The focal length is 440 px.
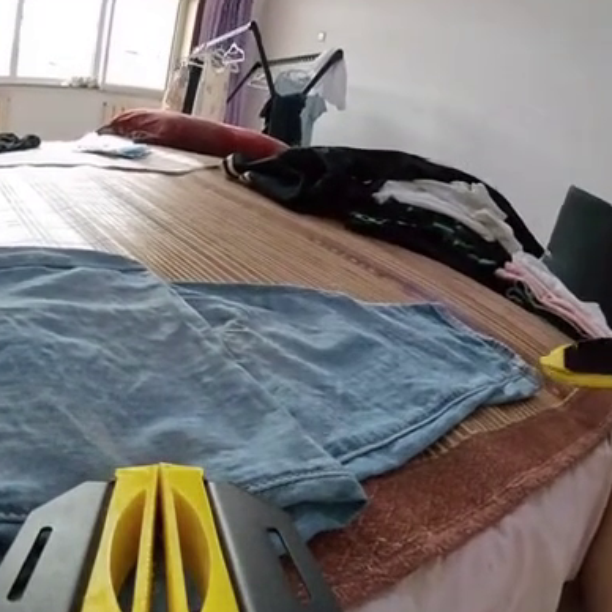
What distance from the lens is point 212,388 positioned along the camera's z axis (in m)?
0.25

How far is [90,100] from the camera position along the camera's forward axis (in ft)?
12.21

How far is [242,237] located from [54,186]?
0.40 metres

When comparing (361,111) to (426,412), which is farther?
(361,111)

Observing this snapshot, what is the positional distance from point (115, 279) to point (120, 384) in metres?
0.13

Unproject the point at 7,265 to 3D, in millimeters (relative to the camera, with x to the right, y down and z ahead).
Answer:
(-211, -44, 284)

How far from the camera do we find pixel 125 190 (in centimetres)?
88.3

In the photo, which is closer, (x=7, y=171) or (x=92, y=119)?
(x=7, y=171)

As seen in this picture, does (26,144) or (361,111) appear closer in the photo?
(26,144)

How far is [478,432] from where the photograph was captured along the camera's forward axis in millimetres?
384

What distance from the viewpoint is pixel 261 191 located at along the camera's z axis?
1089 mm

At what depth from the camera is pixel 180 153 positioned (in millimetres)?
1535

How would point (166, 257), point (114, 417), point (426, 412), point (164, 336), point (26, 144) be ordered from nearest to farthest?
point (114, 417), point (164, 336), point (426, 412), point (166, 257), point (26, 144)

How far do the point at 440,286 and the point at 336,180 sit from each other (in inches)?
14.91

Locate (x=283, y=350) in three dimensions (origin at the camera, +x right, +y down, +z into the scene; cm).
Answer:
(-1.9, 3.7, 38.3)

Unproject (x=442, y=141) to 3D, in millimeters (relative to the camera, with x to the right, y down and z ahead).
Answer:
(987, -1181, 3185)

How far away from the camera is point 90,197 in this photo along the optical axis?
2.505 ft

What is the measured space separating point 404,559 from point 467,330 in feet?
1.48

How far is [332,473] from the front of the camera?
217 mm

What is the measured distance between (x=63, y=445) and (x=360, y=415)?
0.732 feet

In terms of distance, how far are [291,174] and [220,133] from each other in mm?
843

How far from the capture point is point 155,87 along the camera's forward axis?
4.07 meters

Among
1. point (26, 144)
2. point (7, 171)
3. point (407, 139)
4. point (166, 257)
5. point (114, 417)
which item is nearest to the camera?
point (114, 417)
